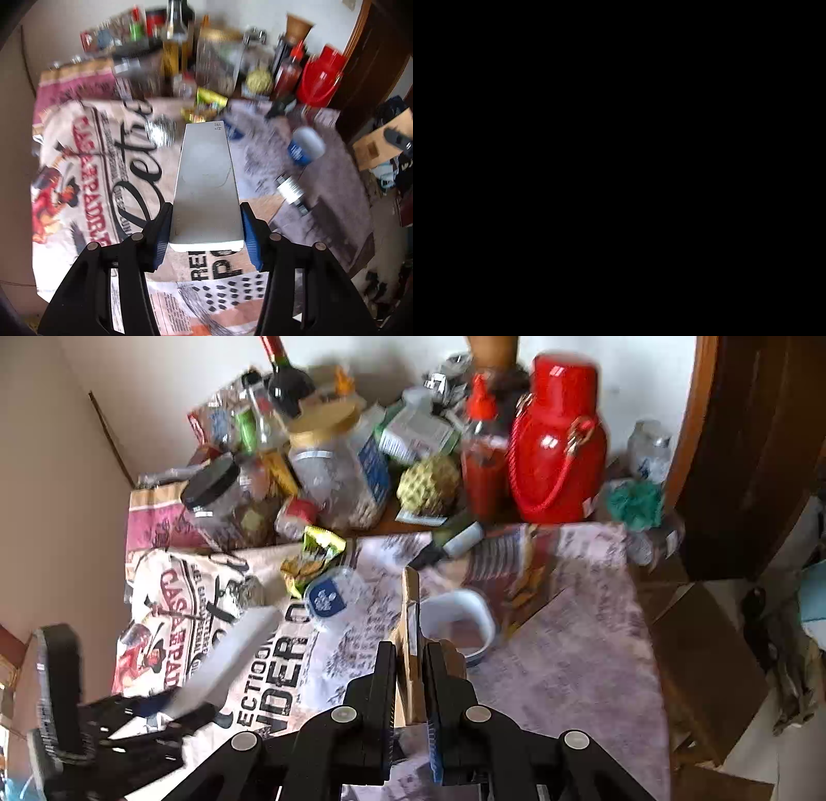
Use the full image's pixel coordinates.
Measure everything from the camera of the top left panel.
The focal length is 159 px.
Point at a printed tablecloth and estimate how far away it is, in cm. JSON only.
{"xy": [103, 160], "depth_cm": 23.2}
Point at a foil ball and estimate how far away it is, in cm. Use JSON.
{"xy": [160, 131], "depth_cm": 22.5}
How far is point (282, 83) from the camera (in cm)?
32.7
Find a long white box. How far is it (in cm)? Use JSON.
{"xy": [207, 176], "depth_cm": 11.9}
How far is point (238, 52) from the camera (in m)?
0.249
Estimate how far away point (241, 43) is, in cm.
23.5
